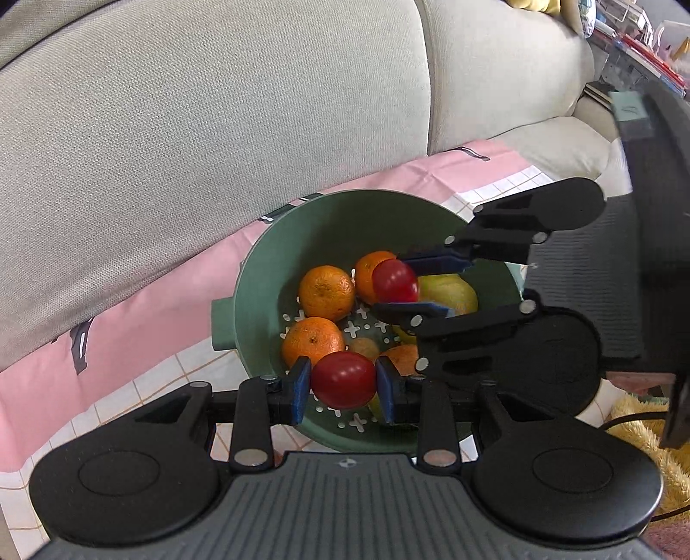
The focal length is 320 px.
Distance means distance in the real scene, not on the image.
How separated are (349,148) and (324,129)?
47 millimetres

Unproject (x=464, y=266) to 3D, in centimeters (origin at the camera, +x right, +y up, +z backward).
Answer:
(7.1, 1.3, -18.6)

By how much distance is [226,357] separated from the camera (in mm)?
252

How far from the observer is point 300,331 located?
230 millimetres

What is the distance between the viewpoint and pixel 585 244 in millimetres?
115

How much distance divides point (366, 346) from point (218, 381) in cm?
12.4

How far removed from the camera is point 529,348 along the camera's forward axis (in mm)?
112

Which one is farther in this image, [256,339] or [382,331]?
[382,331]

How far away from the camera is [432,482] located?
5.4 centimetres

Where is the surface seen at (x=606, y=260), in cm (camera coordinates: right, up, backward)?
(10.8, 1.1, -10.2)

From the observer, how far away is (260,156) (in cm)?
31.7

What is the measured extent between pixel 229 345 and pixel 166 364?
4.49 inches

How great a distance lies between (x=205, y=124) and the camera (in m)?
0.263

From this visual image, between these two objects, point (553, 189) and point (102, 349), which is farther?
point (102, 349)

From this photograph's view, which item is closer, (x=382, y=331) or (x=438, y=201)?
(x=382, y=331)

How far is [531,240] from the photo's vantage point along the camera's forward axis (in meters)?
0.141

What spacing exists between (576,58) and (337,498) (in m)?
1.176

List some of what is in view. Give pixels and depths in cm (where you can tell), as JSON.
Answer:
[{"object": "yellow fluffy rug", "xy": [666, 467]}, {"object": "red tomato", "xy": [343, 379], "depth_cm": 13.7}, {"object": "yellow-green fruit", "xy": [453, 293], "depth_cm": 22.7}, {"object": "green perforated bowl", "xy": [268, 275], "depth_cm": 23.2}, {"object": "cloth", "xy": [142, 310], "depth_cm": 26.8}, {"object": "small brown fruit", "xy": [363, 346]}]
